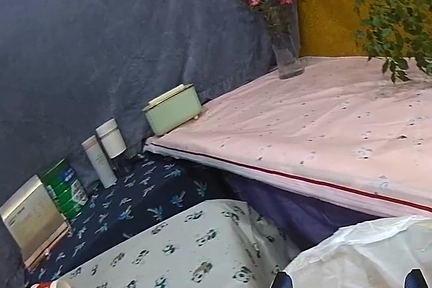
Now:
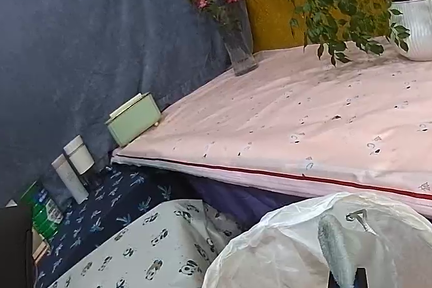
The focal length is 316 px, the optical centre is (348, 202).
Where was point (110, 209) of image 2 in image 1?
[142, 198]
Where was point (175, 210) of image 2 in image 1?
[223, 210]
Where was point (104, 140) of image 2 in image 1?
[139, 127]
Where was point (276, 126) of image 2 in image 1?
[337, 137]
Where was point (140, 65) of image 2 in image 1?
[184, 55]
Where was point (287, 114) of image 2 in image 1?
[347, 126]
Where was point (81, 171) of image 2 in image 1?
[112, 156]
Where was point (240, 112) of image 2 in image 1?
[293, 117]
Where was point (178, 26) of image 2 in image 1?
[226, 21]
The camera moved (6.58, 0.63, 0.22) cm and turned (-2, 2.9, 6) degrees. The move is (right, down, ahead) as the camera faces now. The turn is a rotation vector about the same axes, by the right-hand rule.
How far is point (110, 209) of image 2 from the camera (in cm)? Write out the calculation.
In image 1: (142, 198)
Lens distortion: too large to triangulate
Depth ≈ 68.2 cm
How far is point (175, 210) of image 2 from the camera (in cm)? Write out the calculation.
In image 1: (223, 210)
Lens distortion: too large to triangulate
Depth ≈ 48.5 cm
